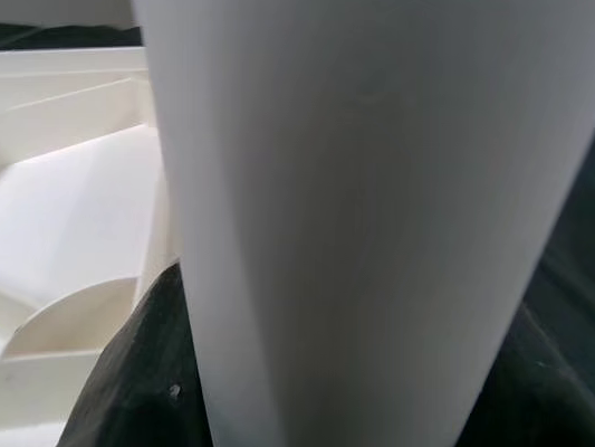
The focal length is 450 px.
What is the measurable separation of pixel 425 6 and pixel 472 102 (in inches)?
0.43

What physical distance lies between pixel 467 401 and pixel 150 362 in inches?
1.65

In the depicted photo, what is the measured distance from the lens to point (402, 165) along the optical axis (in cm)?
4.9

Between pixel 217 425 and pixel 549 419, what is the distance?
0.04 metres

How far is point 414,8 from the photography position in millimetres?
41

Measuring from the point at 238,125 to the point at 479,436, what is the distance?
2.02 inches

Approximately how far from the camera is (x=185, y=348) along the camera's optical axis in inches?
2.40

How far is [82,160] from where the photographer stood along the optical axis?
0.25 m

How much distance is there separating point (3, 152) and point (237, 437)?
10.34 inches

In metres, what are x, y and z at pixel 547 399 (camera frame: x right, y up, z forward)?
(0.031, -0.022, 0.058)

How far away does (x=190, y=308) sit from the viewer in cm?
6.1

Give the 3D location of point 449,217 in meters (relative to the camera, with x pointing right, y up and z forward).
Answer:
(0.017, 0.001, 0.053)

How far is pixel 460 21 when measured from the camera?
0.04 m

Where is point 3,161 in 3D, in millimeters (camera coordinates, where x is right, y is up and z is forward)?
(-172, 36, 252)

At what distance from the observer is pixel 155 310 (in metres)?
0.06

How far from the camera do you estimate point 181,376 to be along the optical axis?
5.9cm

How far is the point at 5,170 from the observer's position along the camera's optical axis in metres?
0.25

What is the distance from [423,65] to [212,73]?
0.02 m
